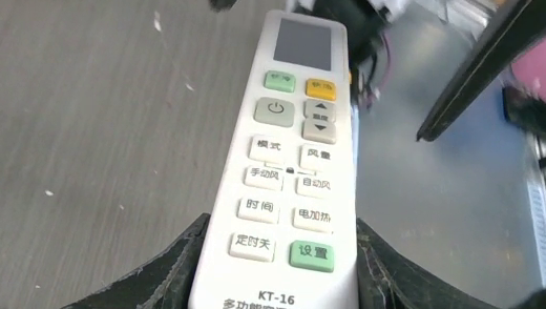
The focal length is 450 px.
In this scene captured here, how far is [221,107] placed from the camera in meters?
0.523

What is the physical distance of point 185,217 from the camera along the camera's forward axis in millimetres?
451

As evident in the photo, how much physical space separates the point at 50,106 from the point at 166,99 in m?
0.113

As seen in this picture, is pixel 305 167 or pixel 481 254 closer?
pixel 305 167

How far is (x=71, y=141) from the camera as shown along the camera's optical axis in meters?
0.432

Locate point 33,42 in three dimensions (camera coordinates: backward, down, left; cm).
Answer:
(-45.5, -11.0, 23.6)

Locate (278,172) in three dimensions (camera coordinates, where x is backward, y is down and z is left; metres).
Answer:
(-0.119, 0.005, -0.002)

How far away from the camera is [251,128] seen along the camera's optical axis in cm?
13.1

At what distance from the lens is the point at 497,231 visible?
25.61 inches

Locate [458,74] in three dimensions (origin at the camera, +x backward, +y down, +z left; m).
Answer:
(-0.145, -0.026, -0.060)

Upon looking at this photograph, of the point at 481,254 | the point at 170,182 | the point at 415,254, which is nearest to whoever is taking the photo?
the point at 170,182

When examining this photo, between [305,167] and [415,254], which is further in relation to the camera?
[415,254]

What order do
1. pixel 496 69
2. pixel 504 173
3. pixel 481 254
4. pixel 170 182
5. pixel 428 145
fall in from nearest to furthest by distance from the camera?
pixel 496 69 < pixel 170 182 < pixel 481 254 < pixel 428 145 < pixel 504 173

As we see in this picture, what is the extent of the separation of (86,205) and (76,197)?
0.039 ft

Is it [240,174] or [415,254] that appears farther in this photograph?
[415,254]

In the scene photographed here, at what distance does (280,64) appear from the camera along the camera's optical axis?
6.19 inches

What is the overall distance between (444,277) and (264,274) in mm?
538

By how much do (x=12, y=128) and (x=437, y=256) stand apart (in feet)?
1.645

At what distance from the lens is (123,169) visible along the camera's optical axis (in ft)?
1.455

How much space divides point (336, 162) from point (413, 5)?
0.749 m

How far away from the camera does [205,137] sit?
0.498 meters

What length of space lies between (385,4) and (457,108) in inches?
13.89

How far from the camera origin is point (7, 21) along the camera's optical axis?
45.2 cm
